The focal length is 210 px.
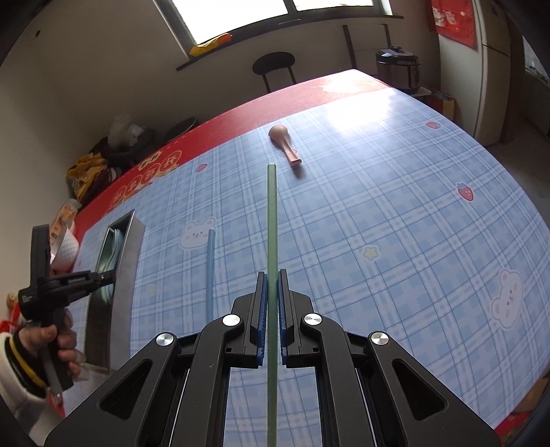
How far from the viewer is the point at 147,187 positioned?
44.8 cm

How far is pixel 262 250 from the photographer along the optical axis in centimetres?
23.6

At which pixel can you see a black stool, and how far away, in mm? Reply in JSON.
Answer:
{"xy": [273, 65], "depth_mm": 920}

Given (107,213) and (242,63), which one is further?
(242,63)

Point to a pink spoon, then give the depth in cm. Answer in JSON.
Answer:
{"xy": [284, 144], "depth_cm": 32.7}

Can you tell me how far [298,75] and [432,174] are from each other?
1.203 metres

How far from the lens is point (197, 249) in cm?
27.2

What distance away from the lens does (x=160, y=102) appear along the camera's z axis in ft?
3.240

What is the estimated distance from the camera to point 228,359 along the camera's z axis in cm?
6.5

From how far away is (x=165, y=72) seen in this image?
86.3 centimetres

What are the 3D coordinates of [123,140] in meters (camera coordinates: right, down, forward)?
(-0.835, -0.499, 0.910)

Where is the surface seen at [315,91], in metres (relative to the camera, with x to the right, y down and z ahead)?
(0.110, -0.342, 0.444)

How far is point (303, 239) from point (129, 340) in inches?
10.90

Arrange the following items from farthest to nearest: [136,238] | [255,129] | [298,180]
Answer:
[255,129]
[136,238]
[298,180]

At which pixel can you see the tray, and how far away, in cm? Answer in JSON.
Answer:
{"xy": [127, 261], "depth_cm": 27.8}

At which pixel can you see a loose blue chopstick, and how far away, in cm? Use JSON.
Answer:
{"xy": [210, 272], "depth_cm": 24.3}

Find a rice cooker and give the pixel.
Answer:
(399, 65)

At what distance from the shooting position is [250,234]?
25.5cm

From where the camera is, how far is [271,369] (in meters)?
0.105

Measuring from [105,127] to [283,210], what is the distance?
1.478 m

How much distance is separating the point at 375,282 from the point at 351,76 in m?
0.567

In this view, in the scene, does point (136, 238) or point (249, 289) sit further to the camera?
point (136, 238)
